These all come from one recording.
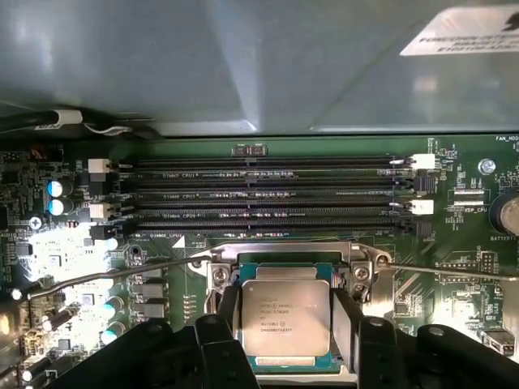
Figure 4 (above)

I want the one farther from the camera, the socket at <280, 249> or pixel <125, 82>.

The socket at <280, 249>.

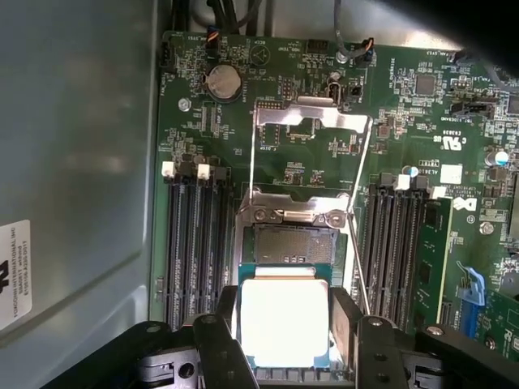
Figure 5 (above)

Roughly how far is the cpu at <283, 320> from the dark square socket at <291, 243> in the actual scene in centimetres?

5.7 centimeters.

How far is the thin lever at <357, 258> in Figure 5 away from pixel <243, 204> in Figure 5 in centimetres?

8.0 centimeters.

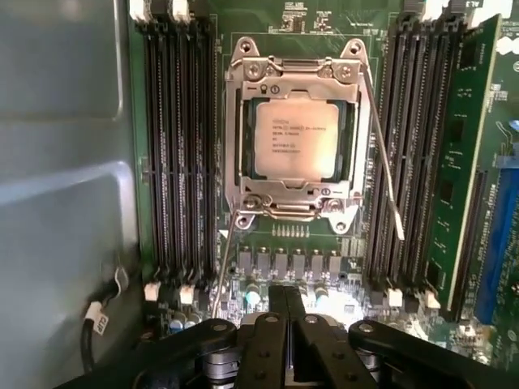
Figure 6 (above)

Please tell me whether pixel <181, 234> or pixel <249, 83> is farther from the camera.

Pixel <181, 234>.

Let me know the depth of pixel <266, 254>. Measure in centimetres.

18.2 centimeters.

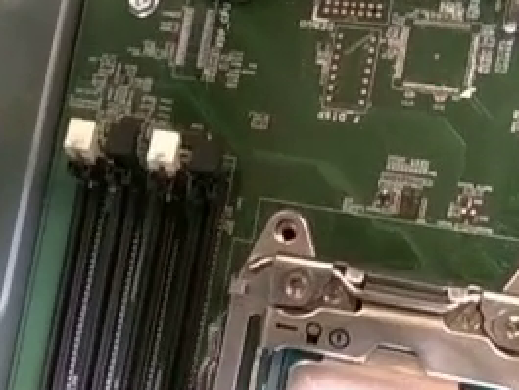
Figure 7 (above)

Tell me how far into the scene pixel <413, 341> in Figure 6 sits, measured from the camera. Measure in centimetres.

9.6 centimeters.

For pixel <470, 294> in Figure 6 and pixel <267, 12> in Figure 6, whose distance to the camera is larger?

Pixel <470, 294> in Figure 6.

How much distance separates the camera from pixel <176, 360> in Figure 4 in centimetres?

9.7 centimeters.

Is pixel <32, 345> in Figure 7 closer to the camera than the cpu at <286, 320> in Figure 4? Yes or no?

No.

